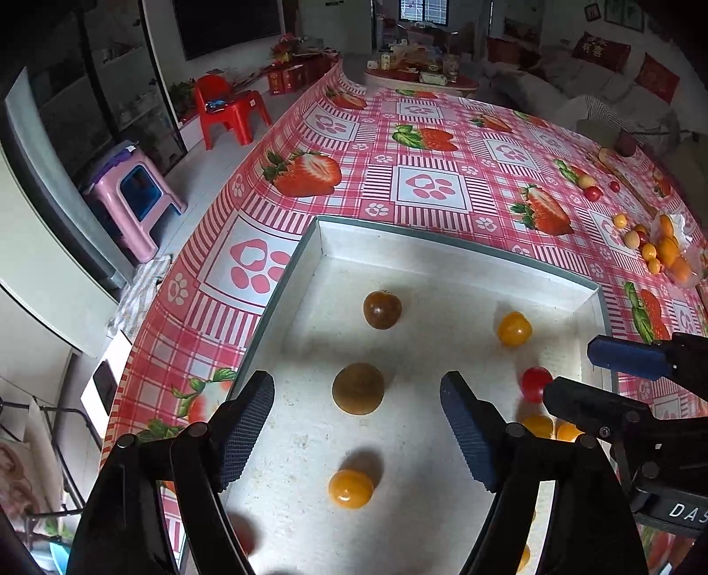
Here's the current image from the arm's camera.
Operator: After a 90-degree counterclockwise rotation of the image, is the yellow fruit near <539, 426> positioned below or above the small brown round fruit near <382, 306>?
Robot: Above
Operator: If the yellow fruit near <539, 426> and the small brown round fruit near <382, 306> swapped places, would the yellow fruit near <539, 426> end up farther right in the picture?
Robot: No
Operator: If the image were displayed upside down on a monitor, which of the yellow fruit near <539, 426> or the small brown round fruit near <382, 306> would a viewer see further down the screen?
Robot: The small brown round fruit
